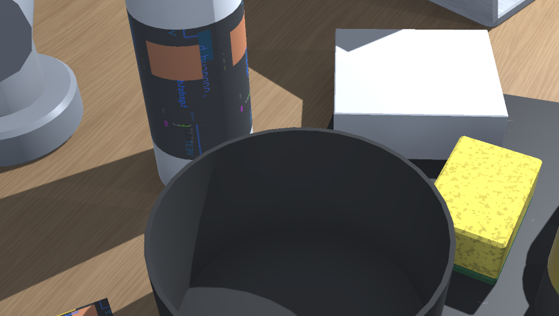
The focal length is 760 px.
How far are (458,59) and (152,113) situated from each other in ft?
0.822

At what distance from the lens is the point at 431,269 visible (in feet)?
1.506

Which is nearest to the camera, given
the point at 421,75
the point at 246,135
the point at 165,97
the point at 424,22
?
the point at 246,135

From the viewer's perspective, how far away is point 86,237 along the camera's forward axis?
54.4cm

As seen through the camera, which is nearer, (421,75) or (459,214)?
(459,214)

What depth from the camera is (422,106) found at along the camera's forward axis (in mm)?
568

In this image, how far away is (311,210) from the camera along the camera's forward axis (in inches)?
20.64

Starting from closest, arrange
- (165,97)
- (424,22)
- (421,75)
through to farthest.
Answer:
(165,97), (421,75), (424,22)

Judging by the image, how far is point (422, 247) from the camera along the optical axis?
0.468 meters

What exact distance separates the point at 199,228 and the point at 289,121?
0.171 m

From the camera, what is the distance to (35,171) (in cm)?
59.7

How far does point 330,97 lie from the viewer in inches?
25.76

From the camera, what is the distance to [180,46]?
0.476m

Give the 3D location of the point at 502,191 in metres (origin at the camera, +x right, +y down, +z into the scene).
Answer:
(0.149, 0.023, 0.509)

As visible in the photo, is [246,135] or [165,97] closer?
[246,135]

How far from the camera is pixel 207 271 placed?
51.3 cm

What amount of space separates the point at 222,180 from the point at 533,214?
23.0cm

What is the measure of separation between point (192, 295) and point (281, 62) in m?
0.271

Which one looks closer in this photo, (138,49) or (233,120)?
(138,49)

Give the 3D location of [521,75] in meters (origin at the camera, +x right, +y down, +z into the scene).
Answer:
(0.212, -0.073, 0.668)

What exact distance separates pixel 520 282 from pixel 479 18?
310 millimetres

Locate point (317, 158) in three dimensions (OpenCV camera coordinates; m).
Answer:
(0.025, 0.001, 0.493)

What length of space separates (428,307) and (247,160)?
0.162m
